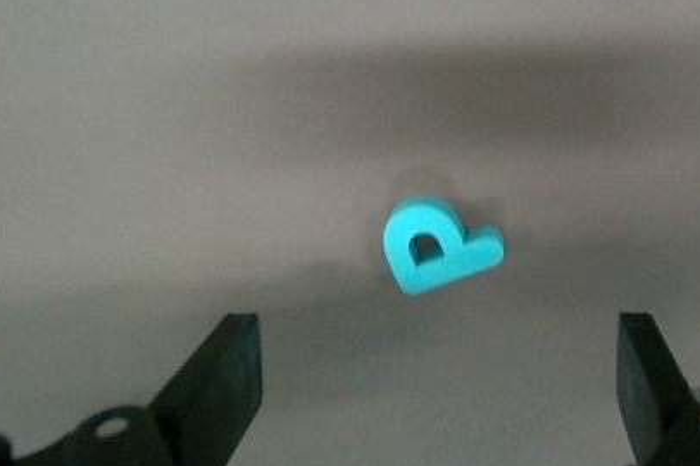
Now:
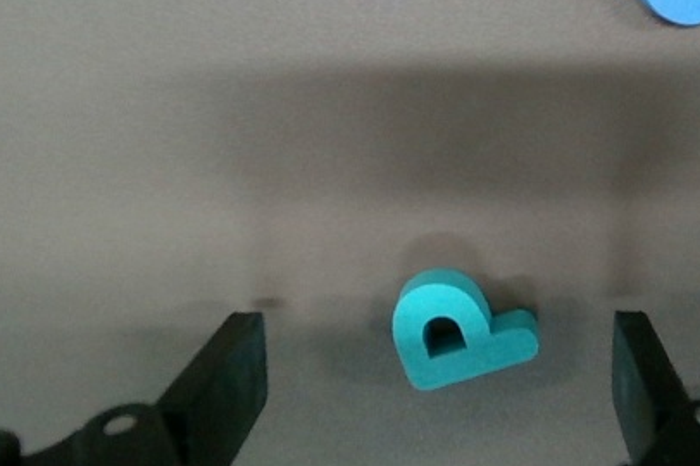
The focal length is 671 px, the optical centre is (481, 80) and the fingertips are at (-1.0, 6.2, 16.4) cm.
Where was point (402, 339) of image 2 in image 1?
[392, 253]
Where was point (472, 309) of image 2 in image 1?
[448, 225]
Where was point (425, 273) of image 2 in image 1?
[408, 199]
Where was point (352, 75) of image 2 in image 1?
[338, 42]
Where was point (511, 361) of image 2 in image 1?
[482, 266]
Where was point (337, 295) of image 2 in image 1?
[336, 225]
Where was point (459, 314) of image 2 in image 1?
[438, 230]
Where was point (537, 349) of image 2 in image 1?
[502, 255]
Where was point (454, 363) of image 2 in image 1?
[435, 270]
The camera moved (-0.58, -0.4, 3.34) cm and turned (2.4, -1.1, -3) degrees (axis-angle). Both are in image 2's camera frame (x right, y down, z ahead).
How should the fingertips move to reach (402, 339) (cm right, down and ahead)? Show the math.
In image 1: (392, 253)
Lens distortion: small
Corrected for the turn = (392, 253) rotated by (-2.4, 1.1, 3) degrees = (394, 278)
Disparity in y = 278 - 339 = -61 px
Pixels from centre = 278 - 80 = 198 px
Depth = (focal length * move down - pixels from centre * move ahead) / disparity = (671 * (-0.4) - 198 * 3.34) / (-61) = (-268.4 - 661.32) / (-61) = -929.72 / (-61) = 15.2 cm
Right of the camera = (x - centre x) * depth / focal length = (402 - 481) * 15.2 / 671 = -1.8 cm
Down from the camera = (y - centre y) * depth / focal length = (339 - 80) * 15.2 / 671 = 5.9 cm
From the fingertips = (right, down, depth) - fingertips = (-1.8, 5.9, 15.2) - (-1.0, 6.2, 16.4) = (-0.8, -0.3, -1.2) cm
Between the fingers? yes
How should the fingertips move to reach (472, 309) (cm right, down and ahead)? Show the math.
In image 1: (448, 225)
Lens distortion: small
Corrected for the turn = (448, 225) rotated by (-2.4, 1.1, 3) degrees = (452, 253)
Disparity in y = 253 - 309 = -56 px
Pixels from centre = 253 - 80 = 173 px
Depth = (focal length * move down - pixels from centre * move ahead) / disparity = (671 * (-0.4) - 173 * 3.34) / (-56) = (-268.4 - 577.82) / (-56) = -846.22 / (-56) = 15.1 cm
Right of the camera = (x - centre x) * depth / focal length = (472 - 481) * 15.1 / 671 = -0.2 cm
Down from the camera = (y - centre y) * depth / focal length = (309 - 80) * 15.1 / 671 = 5.2 cm
From the fingertips = (right, down, depth) - fingertips = (-0.2, 5.2, 15.1) - (-1.0, 6.2, 16.4) = (0.8, -1.0, -1.3) cm
Between the fingers? maybe
